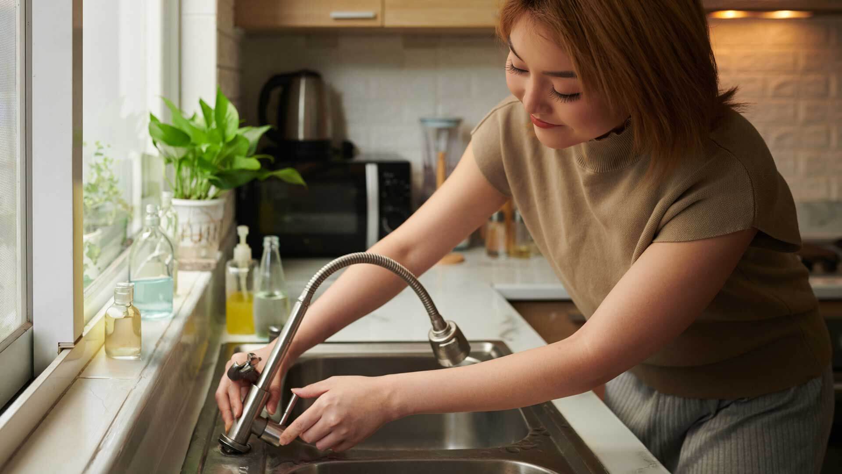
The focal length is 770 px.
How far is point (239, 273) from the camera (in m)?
1.568
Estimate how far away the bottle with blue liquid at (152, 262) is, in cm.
126.0
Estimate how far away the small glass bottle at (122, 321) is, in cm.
98.6
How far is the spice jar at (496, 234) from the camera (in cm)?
250.8
